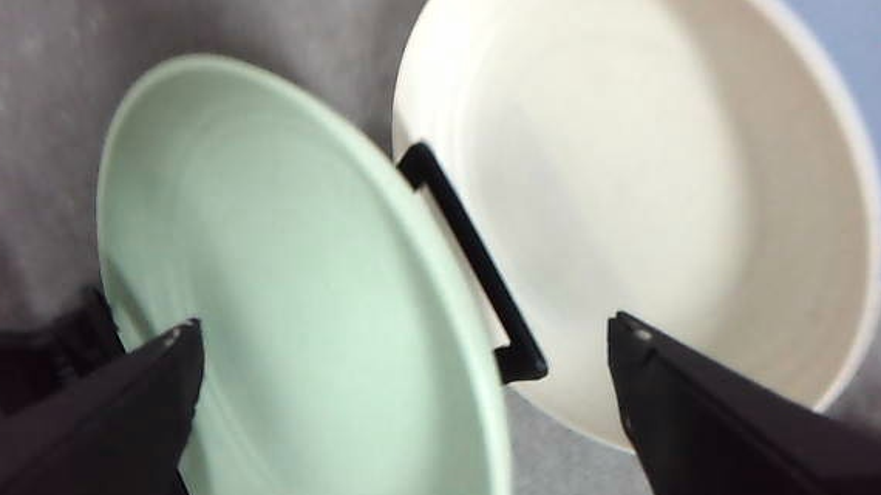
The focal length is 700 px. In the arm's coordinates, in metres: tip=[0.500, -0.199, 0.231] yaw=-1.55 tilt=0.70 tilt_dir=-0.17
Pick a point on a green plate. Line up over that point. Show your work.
Green plate: pixel (350, 443)
Spot straight below the gripper: (361, 376)
Offset right in the picture ≈ -0.001 m
Offset up in the picture ≈ -0.020 m
Picture right, in the arm's axes = (cos(yaw), sin(yaw)) = (cos(-1.55), sin(-1.55)) = (0.021, -1.000)
Picture up, in the arm's axes = (-sin(yaw), cos(yaw)) = (1.000, 0.021)
Move = offset right × picture right + offset up × picture up = -0.001 × (0.021, -1.000) + (-0.020) × (1.000, 0.021) = (-0.020, 0.001) m
Target = tip + move = (0.500, -0.199) + (-0.020, 0.001) = (0.480, -0.198) m
Length of the move = √((-0.020)² + 0.001²) = 0.02002 m
Already lined up (within 0.02 m)? 0.02002 ≥ 0.02, so no
